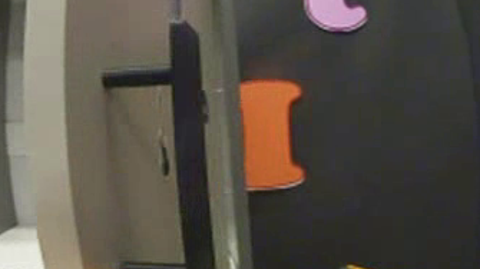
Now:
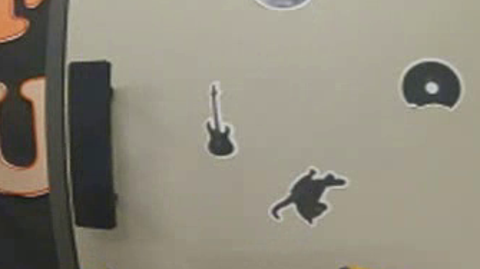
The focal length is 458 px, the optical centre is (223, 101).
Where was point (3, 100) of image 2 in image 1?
out of view
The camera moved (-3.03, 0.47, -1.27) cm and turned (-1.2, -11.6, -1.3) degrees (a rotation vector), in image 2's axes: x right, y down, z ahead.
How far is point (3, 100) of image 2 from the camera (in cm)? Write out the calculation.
Same point in image 1: out of view, so can't triangulate
Depth ≈ 62.3 cm
